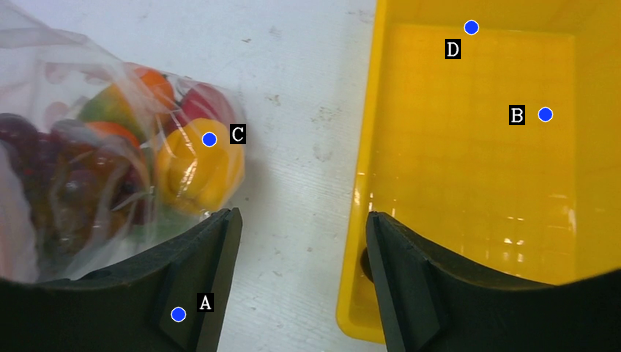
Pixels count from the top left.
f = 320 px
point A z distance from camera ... 8.0 centimeters
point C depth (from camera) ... 28.1 centimeters
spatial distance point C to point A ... 21.9 centimeters
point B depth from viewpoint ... 35.5 centimeters
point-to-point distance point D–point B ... 13.4 centimeters
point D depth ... 38.5 centimeters
